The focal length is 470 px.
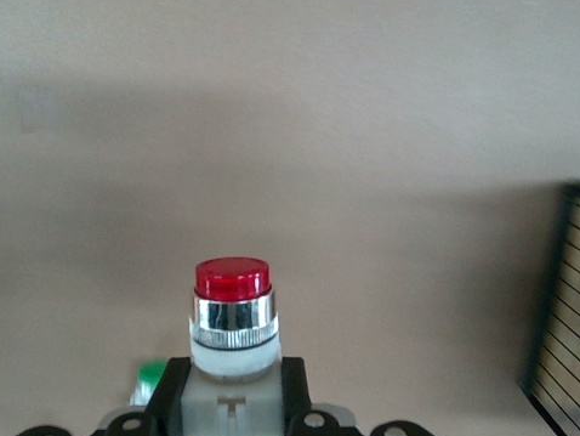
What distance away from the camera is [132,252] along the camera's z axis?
0.32 meters

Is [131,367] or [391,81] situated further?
[131,367]

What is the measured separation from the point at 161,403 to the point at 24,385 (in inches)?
10.96

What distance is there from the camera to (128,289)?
322mm

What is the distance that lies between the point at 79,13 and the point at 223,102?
10.1 cm

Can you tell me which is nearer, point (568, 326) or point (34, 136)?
point (34, 136)

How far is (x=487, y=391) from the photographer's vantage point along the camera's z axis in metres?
0.35

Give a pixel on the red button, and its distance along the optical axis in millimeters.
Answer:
(234, 296), 139 millimeters

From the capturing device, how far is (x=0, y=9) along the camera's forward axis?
0.27 metres

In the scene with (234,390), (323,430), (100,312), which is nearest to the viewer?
(323,430)

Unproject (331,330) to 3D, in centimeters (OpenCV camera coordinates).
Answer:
(2.9, 8.0, 33.6)

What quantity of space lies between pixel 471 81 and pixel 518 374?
0.21 metres

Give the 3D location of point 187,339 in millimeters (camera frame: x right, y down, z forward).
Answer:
(-74, 87, 335)

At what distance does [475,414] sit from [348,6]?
30.2 centimetres

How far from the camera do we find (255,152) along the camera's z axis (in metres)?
0.30

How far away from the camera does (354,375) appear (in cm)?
34.7

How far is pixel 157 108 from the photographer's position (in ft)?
0.95

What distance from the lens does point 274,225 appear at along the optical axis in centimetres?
31.3
